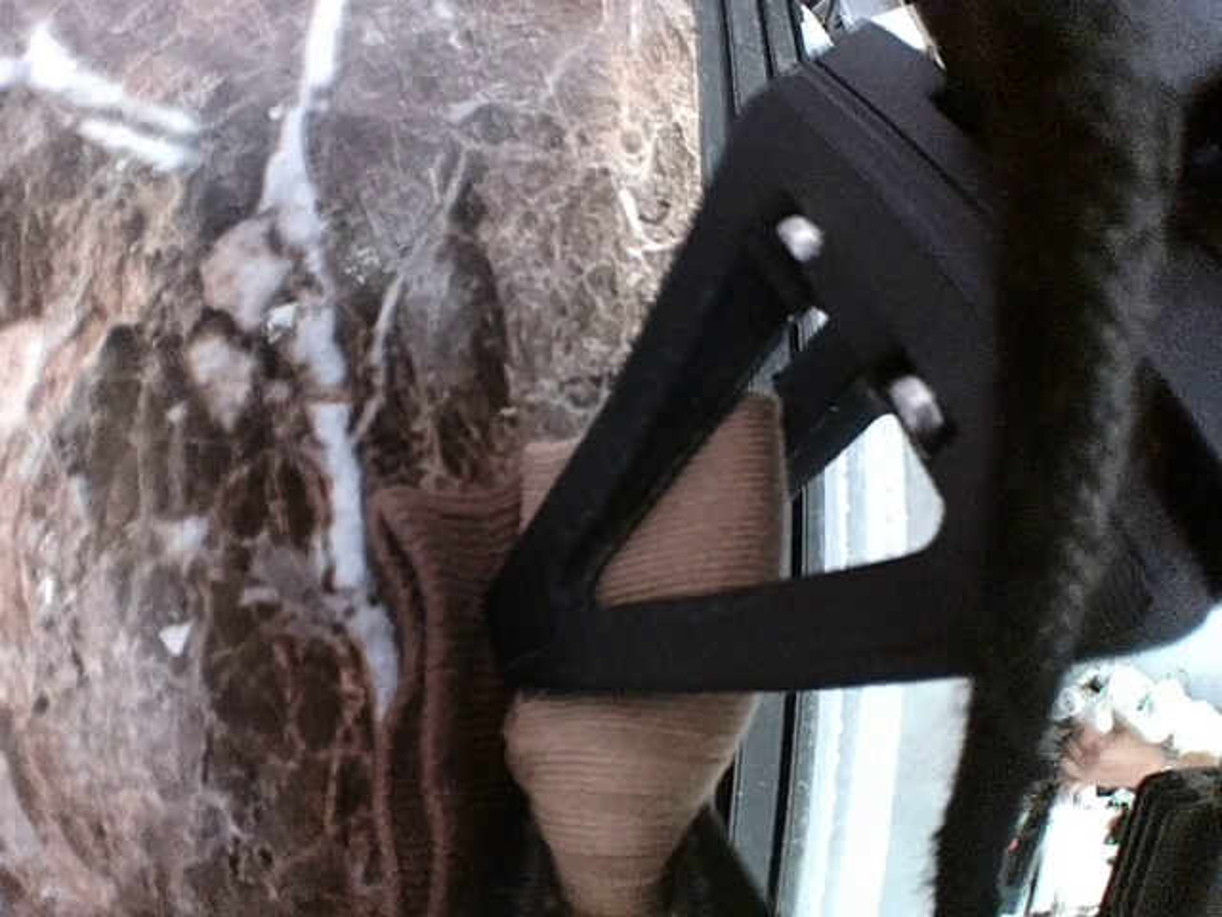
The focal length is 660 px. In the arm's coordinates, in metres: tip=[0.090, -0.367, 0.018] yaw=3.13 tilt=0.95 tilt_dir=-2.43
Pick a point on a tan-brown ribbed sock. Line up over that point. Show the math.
Tan-brown ribbed sock: pixel (617, 772)
Where the gripper would land: (562, 791)
Offset right in the picture ≈ -0.015 m (as if seen from straight overhead; perspective puts the point's pixel right of the landing spot)
Offset up in the picture ≈ 0.014 m
Picture right, in the arm's axes = (cos(yaw), sin(yaw)) = (cos(3.13), sin(3.13)) = (-1.000, 0.012)
Picture up, in the arm's axes = (-sin(yaw), cos(yaw)) = (-0.012, -1.000)
Move = offset right * picture right + offset up * picture up = -0.015 * (-1.000, 0.012) + 0.014 * (-0.012, -1.000) = (0.015, -0.014) m
Goal = tip + move = (0.090, -0.367) + (0.015, -0.014) = (0.105, -0.381) m
Length of the move = sqrt(0.015^2 + (-0.014)^2) = 0.021 m
Lined up before moving (within 0.02 m)? 0.021 >= 0.02, so no
